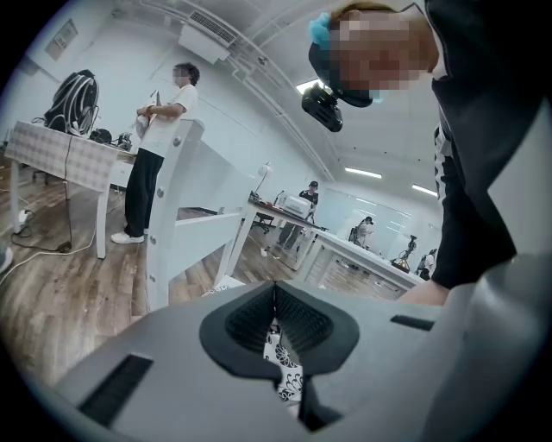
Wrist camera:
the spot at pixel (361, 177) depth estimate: 4.52 meters
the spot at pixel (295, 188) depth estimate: 4.44 meters
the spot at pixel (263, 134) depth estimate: 2.95 meters
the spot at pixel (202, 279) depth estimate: 0.96 meters
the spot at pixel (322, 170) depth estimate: 4.74 meters
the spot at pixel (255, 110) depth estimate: 2.55 meters
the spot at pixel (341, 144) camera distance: 3.96 meters
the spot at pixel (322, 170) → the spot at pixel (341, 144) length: 1.21 meters
